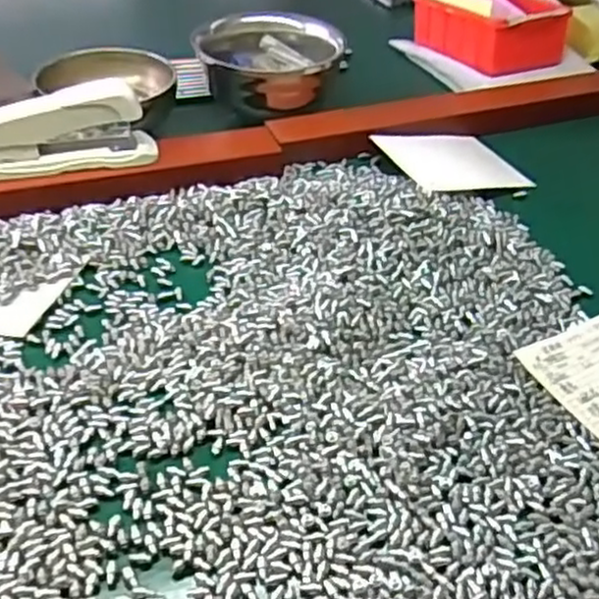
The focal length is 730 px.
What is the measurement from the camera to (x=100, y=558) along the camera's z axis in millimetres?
324

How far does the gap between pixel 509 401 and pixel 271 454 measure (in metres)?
0.131

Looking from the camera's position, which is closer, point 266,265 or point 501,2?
point 266,265

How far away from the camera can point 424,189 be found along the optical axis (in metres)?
0.526

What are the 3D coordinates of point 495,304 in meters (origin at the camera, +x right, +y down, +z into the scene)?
(0.124, 0.003, 0.453)

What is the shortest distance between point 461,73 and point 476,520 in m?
0.475

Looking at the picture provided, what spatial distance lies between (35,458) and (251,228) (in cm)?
21.1

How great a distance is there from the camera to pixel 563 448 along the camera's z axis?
0.366m

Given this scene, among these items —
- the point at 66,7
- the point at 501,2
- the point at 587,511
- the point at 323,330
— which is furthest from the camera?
the point at 66,7

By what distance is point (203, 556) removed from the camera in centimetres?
32.3

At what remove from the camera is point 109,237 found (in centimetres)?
50.1

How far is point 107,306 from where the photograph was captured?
45.5 cm

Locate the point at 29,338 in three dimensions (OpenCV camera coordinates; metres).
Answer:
(-0.155, 0.023, 0.432)

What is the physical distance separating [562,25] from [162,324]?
0.490 metres

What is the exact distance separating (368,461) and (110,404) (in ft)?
0.461

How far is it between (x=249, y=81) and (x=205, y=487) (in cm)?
37.0

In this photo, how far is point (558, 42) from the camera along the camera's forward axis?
68.8 centimetres

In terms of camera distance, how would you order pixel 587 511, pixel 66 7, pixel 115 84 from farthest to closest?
pixel 66 7 > pixel 115 84 > pixel 587 511

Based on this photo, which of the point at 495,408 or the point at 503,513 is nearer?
the point at 503,513

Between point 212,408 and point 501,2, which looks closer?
point 212,408

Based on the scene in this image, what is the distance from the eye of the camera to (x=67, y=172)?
1.745ft

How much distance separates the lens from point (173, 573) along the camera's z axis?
0.319 m

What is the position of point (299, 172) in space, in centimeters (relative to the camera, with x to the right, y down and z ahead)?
(0.0, -9.9, 57.5)
